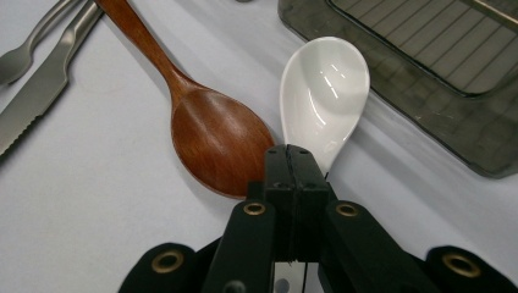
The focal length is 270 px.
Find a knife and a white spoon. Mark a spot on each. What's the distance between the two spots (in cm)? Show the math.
Knife: pixel (44, 87), depth ≈ 15.1 cm
White spoon: pixel (326, 79), depth ≈ 13.5 cm
Difference in the image plane ≈ 15.7 cm
Depth difference = 15.1 - 13.5 = 1.6 cm
Total distance = sqrt(difference in the image plane^2 + depth difference^2) = sqrt(15.7^2 + 1.6^2) = 15.8 cm
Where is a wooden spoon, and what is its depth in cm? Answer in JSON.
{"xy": [221, 137], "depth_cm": 10.1}
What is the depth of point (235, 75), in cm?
15.3
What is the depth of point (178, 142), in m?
0.107
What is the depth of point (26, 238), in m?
0.121
